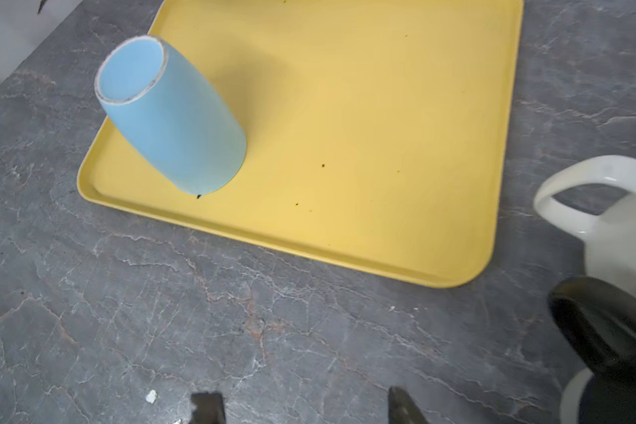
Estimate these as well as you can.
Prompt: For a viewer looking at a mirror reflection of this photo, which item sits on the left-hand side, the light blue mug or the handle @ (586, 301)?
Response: the handle

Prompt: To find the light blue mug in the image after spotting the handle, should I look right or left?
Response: left

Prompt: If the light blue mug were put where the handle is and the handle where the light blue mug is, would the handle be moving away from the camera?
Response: yes

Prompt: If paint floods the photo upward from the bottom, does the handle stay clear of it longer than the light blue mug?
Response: no

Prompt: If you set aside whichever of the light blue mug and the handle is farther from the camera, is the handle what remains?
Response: yes

